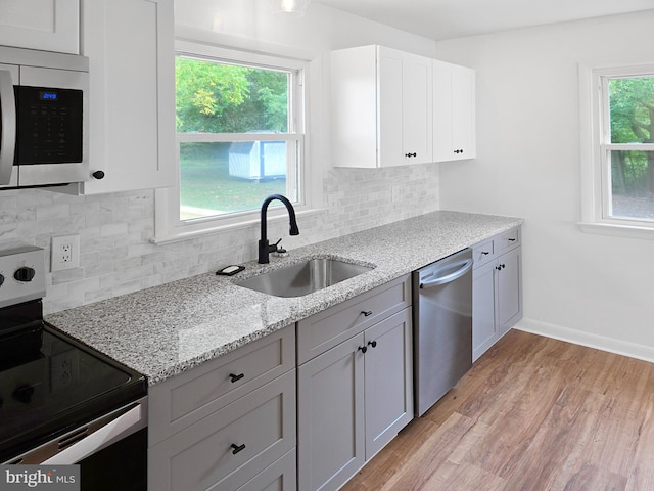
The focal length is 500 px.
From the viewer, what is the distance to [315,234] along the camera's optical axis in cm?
307

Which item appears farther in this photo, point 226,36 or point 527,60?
point 527,60

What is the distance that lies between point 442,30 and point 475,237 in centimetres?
167

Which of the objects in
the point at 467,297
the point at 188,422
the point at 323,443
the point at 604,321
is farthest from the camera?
the point at 604,321

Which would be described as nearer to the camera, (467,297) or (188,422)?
(188,422)

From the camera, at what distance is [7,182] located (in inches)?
52.9

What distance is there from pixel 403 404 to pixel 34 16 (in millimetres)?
2187

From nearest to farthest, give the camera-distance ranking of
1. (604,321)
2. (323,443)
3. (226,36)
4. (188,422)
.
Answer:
(188,422)
(323,443)
(226,36)
(604,321)

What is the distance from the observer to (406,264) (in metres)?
2.50

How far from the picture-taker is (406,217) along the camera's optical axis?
3941 millimetres

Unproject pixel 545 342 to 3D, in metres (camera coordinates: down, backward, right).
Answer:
(0.74, -3.84, 1.66)

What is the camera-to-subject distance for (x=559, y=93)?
3.66 m

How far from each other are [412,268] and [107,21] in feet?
5.39

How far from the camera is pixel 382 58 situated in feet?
9.57

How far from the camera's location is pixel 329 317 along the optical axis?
2.00m

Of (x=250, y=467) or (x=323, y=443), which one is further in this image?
(x=323, y=443)

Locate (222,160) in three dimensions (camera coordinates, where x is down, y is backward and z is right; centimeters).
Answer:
(-43, -254, -53)

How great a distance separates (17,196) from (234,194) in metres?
1.08

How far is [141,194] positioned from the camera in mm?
2121

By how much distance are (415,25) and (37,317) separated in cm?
305

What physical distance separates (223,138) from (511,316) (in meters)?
2.59

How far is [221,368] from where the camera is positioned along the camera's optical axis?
1.56 meters

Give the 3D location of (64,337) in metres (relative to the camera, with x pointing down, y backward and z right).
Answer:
(0.30, -1.63, -0.85)
